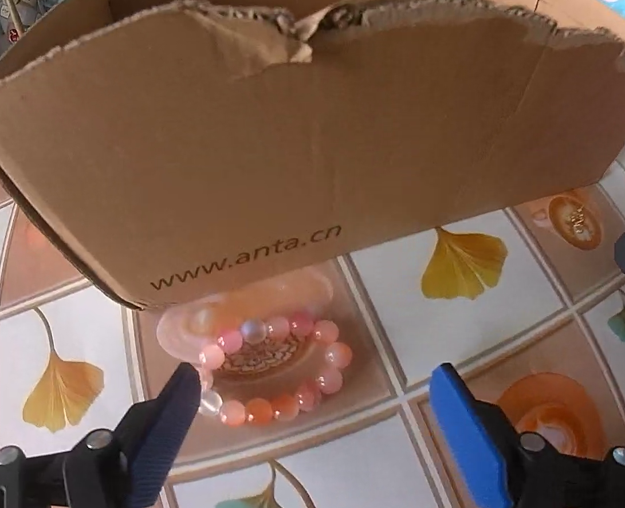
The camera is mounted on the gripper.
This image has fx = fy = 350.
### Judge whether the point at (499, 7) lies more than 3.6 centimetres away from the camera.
yes

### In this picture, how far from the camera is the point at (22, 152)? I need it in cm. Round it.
Depth: 6 centimetres.

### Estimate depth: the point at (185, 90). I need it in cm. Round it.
I'd estimate 7 centimetres.

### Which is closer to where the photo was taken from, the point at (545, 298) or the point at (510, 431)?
Closer: the point at (510, 431)

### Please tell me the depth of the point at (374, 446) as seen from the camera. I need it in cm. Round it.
Around 11 centimetres.

